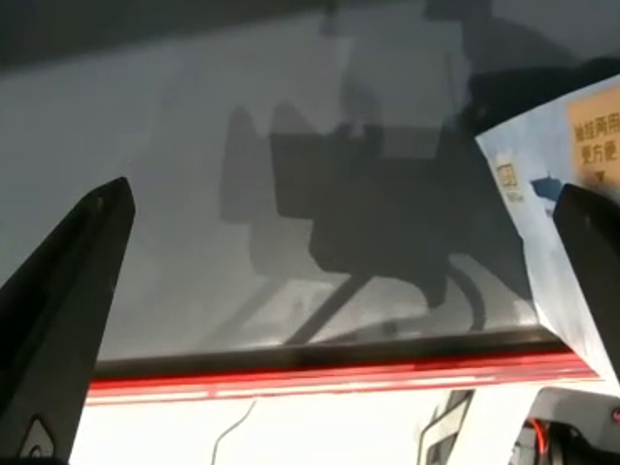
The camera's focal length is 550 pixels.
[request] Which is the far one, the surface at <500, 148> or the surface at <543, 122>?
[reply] surface at <500, 148>
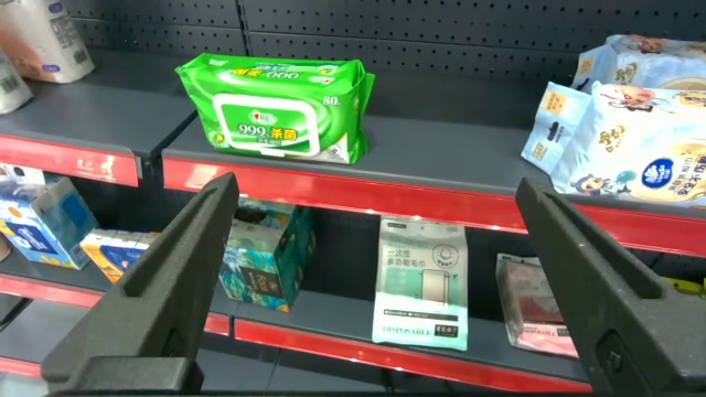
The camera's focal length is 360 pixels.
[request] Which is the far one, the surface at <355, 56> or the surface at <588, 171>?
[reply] surface at <355, 56>
